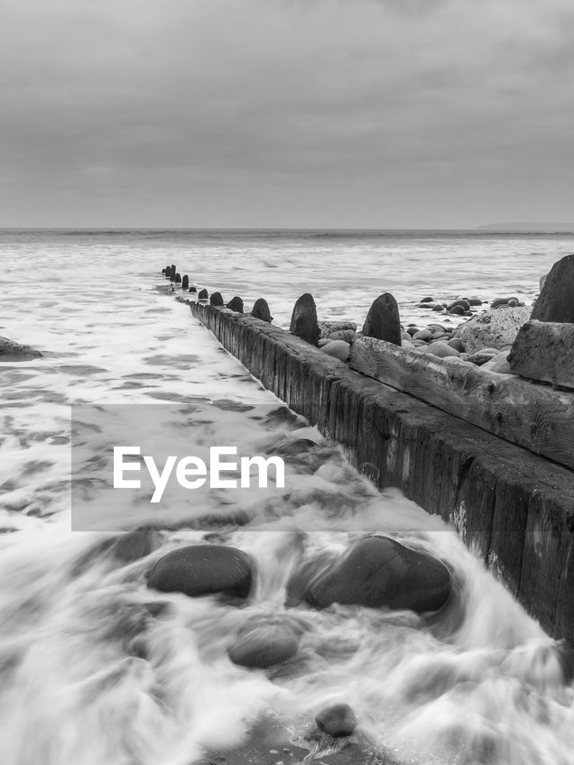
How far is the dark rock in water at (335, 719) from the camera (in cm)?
196.9
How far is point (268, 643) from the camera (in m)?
2.346
